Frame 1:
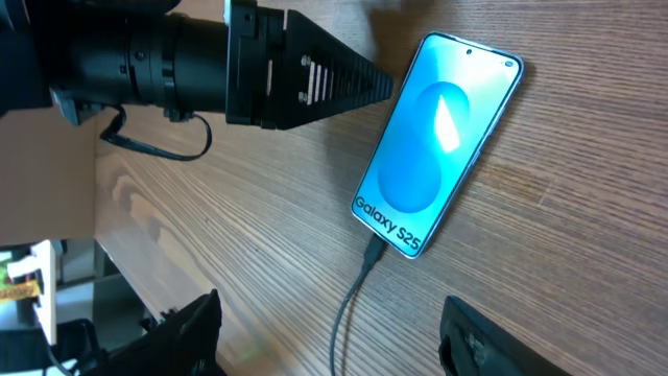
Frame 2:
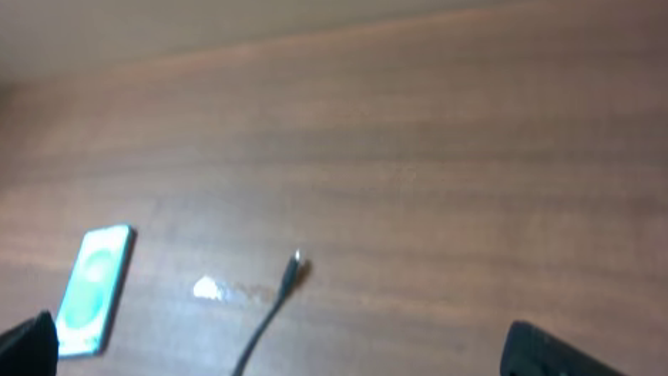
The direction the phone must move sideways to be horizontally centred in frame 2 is right.
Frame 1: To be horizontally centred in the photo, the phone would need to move left.
